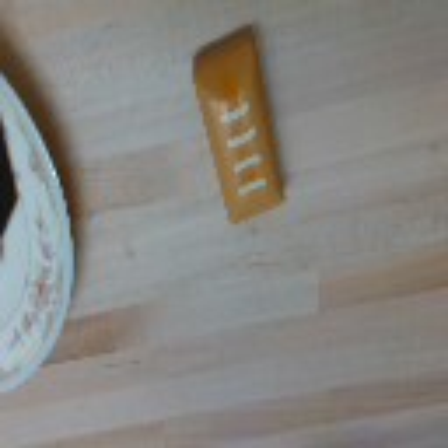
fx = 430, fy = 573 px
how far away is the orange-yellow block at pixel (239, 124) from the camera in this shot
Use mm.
Looks like 301 millimeters.
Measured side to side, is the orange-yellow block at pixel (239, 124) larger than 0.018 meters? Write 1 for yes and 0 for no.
1
